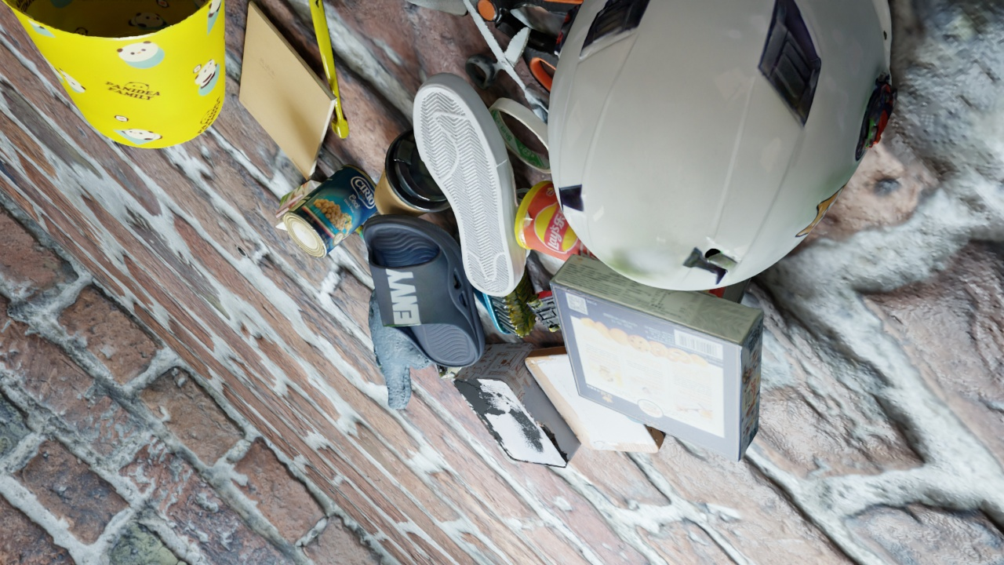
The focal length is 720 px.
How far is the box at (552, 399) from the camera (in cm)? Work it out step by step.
Opposite edges: (444, 375), (663, 438)
Real size parallel to the image plane ≈ 30.9 cm
Size in pixels = √((663 − 444)² + (438 − 375)²) = 228 px
Depth = focal length × real size / size in pixels = 720 × 30.9 / 228 = 97.6 cm
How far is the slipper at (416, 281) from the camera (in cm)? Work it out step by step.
Opposite edges: (403, 215), (442, 366)
Real size parallel to the image plane ≈ 18.6 cm
Size in pixels = √((442 − 403)² + (366 − 215)²) = 156 px
Depth = focal length × real size / size in pixels = 720 × 18.6 / 156 = 85.8 cm
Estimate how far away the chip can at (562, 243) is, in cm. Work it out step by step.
Opposite edges: (524, 191), (741, 301)
Real size parallel to the image plane ≈ 22.7 cm
Size in pixels = √((741 − 524)² + (301 − 191)²) = 243 px
Depth = focal length × real size / size in pixels = 720 × 22.7 / 243 = 67.3 cm
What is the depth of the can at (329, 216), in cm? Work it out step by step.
Opposite edges: (295, 242), (371, 179)
Real size parallel to the image plane ≈ 13.0 cm
Size in pixels = √((371 − 295)² + (242 − 179)²) = 99 px
Depth = focal length × real size / size in pixels = 720 × 13.0 / 99 = 94.5 cm
